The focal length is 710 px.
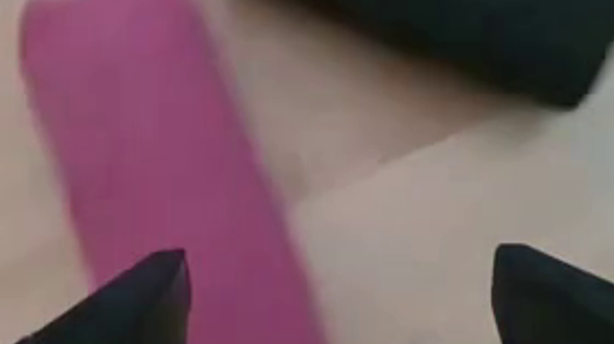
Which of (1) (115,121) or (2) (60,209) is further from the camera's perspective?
(2) (60,209)

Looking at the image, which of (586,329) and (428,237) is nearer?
(586,329)

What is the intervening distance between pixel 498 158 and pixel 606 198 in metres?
0.031

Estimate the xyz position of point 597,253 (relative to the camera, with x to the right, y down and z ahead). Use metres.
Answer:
(0.078, 0.022, 0.194)

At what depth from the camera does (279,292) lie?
0.512ft

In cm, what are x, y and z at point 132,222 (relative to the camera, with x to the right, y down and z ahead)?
(-3.8, 1.1, 15.5)

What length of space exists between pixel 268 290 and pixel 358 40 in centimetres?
8.3

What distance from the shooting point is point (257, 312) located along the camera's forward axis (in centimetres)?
15.3

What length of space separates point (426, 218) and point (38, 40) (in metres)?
0.108

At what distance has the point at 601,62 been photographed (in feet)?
0.598

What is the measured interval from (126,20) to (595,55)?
117 millimetres

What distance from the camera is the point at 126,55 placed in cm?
16.1

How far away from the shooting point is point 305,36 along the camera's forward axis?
0.663 feet

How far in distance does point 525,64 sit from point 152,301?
0.431ft

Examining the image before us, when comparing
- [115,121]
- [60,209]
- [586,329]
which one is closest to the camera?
[586,329]

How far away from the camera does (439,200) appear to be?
0.634 ft

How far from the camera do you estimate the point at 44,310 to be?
0.572 ft

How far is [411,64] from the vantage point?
0.666 feet

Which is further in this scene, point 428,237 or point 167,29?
point 428,237

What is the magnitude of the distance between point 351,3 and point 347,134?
1.39 inches

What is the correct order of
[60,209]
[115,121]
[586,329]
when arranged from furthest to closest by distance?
[60,209] → [115,121] → [586,329]

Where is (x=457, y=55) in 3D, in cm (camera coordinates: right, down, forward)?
(3.9, -3.1, 18.8)

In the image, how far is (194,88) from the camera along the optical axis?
163 millimetres
